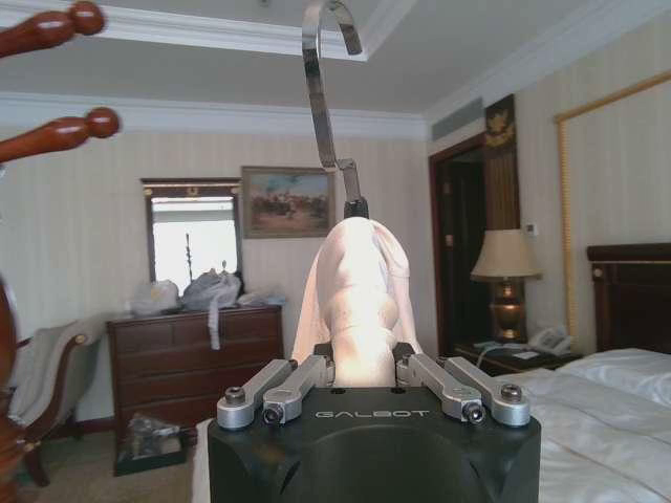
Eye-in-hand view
**Question:** Okay, pixel [86, 275] versus pixel [518, 252]: which one's closer to the camera?
**Answer:** Pixel [518, 252].

**Question:** Now determine: pixel [630, 398] or pixel [86, 234], which is farther from the camera?
**Answer:** Pixel [86, 234].

**Question:** I need to know if pixel [496, 224] is closer than 8ft to the camera. Reply YES or NO.
**Answer:** NO.

